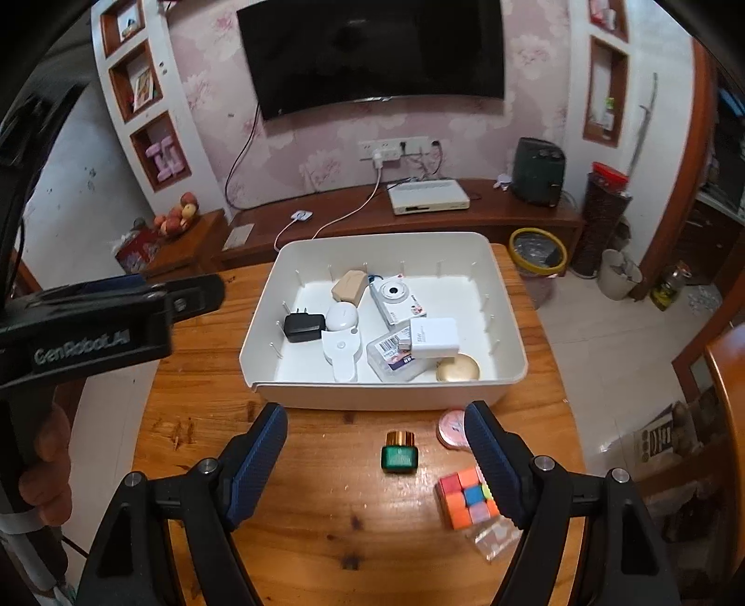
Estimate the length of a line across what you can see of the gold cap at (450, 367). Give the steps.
Actual size: about 5.2 cm
Endpoints: (436, 367), (478, 367)
Apparent size = 478 - 436 = 42 px
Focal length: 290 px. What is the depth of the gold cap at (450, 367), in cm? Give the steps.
Distance from the camera = focal length * actual size / apparent size = 290 * 5.2 / 42 = 35.9 cm
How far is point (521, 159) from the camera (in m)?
0.989
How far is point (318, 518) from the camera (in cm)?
26.0
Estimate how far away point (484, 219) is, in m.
1.034
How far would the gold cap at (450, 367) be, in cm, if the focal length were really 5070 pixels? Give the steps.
Distance from the camera = focal length * actual size / apparent size = 5070 * 5.2 / 42 = 627.7 cm
